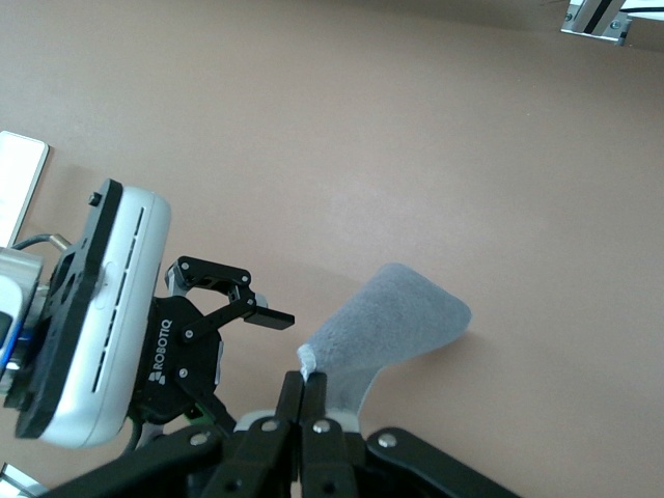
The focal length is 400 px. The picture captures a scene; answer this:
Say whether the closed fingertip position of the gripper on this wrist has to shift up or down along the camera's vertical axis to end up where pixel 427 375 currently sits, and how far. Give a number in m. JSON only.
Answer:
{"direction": "down", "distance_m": 0.104}

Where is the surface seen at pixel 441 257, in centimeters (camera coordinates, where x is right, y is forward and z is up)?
(14.5, 54.6, -1.0)

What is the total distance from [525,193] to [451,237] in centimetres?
11.2

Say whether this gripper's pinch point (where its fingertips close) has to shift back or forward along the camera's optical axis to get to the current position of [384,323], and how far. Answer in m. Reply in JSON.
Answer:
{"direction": "forward", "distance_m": 0.044}

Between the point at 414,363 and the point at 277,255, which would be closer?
the point at 414,363

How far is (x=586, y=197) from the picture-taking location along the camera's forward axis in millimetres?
516

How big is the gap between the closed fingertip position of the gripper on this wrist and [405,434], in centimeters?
6.2

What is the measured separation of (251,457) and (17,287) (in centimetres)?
21.1

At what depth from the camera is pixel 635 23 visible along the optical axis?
534 millimetres

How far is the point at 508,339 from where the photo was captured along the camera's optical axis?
0.512 meters

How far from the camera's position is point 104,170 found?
2.280 ft

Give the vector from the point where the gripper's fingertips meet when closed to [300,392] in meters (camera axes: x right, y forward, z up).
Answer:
(-0.001, -0.023, 0.010)

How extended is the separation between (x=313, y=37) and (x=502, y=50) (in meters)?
0.288

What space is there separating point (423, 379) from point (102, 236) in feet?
1.394

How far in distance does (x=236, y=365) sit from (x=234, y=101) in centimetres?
42.0

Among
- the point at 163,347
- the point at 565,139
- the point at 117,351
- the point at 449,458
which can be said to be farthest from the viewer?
the point at 565,139

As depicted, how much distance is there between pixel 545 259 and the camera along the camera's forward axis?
517 mm

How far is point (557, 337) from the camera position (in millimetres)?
500

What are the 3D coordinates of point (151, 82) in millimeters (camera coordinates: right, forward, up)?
(-321, 700, 296)

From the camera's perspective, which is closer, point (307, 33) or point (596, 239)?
point (596, 239)

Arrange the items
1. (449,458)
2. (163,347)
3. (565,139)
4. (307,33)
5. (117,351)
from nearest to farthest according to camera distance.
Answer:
1. (449,458)
2. (117,351)
3. (163,347)
4. (565,139)
5. (307,33)

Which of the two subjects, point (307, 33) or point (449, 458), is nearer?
point (449, 458)

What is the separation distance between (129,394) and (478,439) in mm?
434

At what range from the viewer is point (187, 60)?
2.263ft

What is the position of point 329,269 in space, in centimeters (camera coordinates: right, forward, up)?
(-0.8, 57.9, -2.7)

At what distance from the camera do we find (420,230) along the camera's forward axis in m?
0.557

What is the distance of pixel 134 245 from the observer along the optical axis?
249 mm
